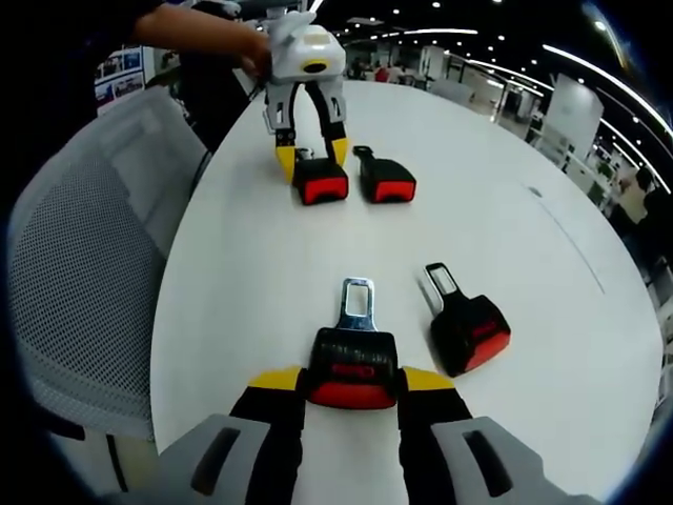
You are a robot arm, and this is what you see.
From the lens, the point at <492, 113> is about 348.1 cm away.
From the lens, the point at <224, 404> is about 11.0 cm away.
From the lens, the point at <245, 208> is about 23.1 cm away.
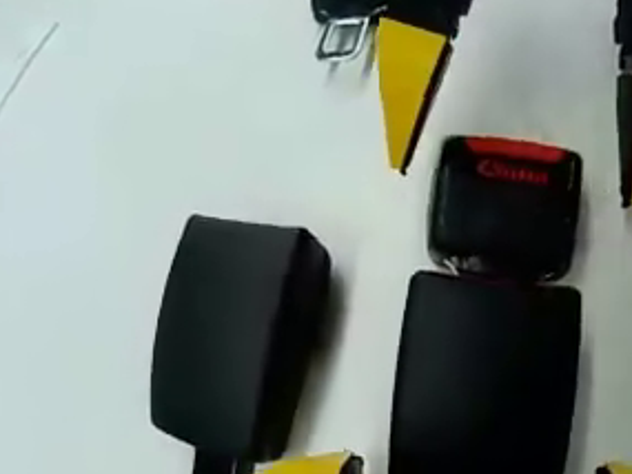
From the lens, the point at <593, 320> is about 13.9 cm away.
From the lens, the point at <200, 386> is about 14.4 cm away.
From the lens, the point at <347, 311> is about 16.8 cm away.
